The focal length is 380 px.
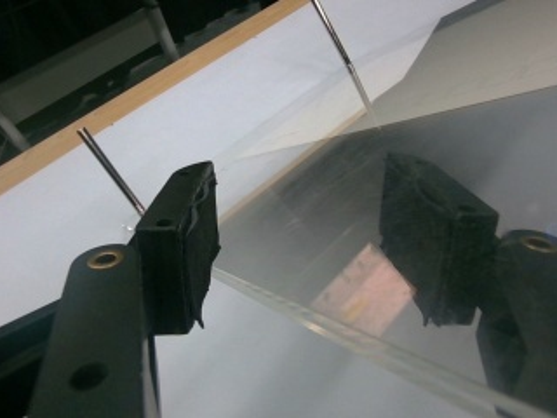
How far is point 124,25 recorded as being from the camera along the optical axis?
5.228 feet

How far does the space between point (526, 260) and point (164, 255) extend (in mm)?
72

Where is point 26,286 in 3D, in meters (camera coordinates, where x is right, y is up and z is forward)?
(-0.161, -0.050, 0.240)

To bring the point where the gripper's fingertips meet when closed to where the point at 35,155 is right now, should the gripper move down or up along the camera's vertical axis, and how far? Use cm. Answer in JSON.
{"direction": "up", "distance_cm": 5.2}

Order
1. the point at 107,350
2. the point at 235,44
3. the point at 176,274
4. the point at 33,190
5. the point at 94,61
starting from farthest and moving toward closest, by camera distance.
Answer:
the point at 94,61
the point at 235,44
the point at 33,190
the point at 176,274
the point at 107,350

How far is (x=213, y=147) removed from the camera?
307mm

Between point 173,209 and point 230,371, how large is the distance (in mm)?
114

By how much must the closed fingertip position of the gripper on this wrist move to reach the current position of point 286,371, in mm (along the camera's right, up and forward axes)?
(-1, -78, 61)

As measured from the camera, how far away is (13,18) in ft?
4.98

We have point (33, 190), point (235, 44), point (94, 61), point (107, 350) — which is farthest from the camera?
point (94, 61)

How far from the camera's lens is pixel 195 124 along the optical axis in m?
0.34

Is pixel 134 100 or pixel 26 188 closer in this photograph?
pixel 26 188

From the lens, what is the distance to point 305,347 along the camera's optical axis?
0.17 m

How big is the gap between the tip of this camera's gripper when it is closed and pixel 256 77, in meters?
0.30

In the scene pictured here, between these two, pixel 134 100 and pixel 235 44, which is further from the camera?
pixel 235 44

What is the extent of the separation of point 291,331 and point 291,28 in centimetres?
38.0

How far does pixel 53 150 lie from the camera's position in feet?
1.31

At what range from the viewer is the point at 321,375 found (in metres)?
0.17

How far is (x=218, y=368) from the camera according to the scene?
0.579 ft

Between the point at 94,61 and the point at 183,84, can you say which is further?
the point at 94,61

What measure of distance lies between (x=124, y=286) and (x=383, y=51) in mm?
366

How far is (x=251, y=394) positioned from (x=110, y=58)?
1.76 m

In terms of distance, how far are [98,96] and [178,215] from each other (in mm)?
2129

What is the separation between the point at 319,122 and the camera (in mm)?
306

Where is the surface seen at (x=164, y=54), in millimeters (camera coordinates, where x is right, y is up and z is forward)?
(-522, 705, 1723)

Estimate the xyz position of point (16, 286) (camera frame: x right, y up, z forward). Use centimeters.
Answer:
(-16.9, -5.0, 24.2)

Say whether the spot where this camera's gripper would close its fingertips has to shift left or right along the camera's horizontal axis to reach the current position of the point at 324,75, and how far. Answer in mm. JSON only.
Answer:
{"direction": "right", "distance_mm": 38}
